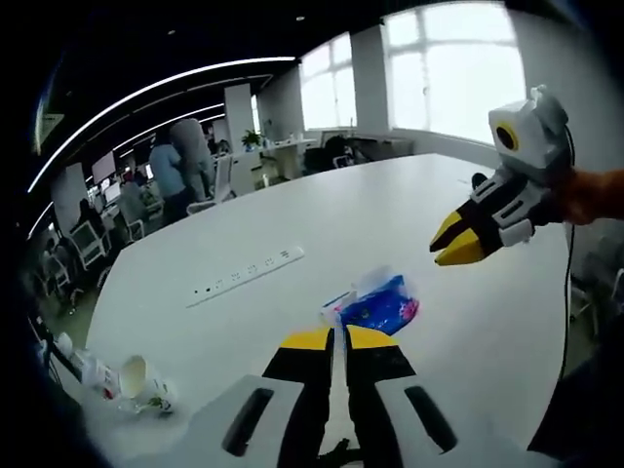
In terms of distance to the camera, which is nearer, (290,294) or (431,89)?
(290,294)

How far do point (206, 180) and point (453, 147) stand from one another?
2.839 m

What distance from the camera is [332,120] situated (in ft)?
10.541

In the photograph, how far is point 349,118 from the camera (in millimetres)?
2889

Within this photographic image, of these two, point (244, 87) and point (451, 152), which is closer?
point (451, 152)

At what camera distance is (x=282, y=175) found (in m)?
4.071

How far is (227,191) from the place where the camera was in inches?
70.92

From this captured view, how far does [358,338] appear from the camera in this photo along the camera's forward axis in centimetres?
9.1

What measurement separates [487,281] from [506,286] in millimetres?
49

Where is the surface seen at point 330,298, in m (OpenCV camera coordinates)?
(-0.004, 0.102, 0.349)

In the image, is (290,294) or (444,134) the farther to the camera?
(444,134)

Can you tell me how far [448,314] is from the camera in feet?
0.940

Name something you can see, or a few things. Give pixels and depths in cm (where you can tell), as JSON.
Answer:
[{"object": "blue packet", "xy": [375, 303], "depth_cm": 30.3}, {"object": "tipped paper cup", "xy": [141, 383]}, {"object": "white table", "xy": [322, 214], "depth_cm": 62.7}, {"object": "white power strip", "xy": [246, 276], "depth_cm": 41.3}, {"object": "black cable", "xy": [478, 180]}]

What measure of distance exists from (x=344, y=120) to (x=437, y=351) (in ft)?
11.411

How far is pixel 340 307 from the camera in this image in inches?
10.61

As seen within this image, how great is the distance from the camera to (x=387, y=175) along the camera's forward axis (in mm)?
956

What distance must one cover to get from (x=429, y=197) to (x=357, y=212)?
29.9 centimetres

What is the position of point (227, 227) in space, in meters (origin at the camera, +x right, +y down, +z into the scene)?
(-0.346, -0.042, 0.621)
